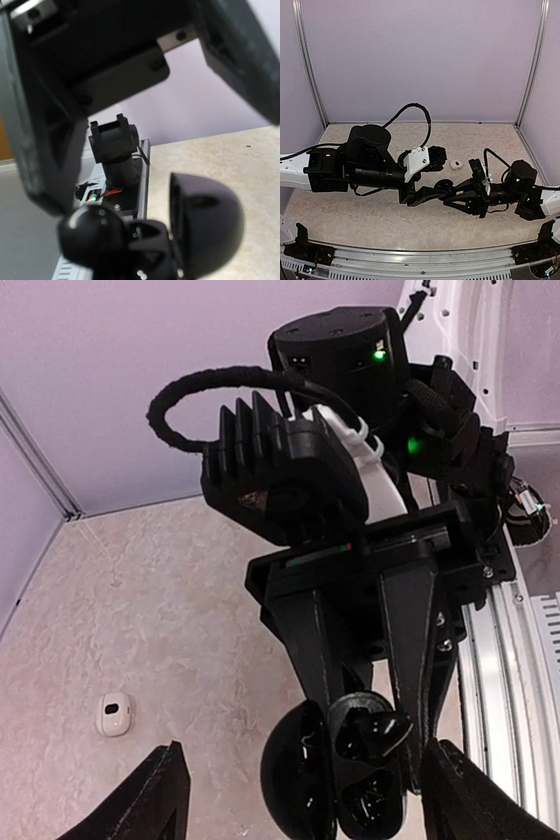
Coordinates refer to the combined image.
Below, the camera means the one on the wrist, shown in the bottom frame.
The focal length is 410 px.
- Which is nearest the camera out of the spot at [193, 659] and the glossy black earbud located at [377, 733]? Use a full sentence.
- Comparing the spot at [193, 659] with the glossy black earbud located at [377, 733], the nearer to the camera is the glossy black earbud located at [377, 733].
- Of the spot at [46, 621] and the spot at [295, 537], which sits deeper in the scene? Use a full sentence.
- Of the spot at [46, 621] and the spot at [295, 537], the camera is farther from the spot at [46, 621].
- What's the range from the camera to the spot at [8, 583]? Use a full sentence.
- From the lens, the spot at [8, 583] is about 67.2 centimeters away.
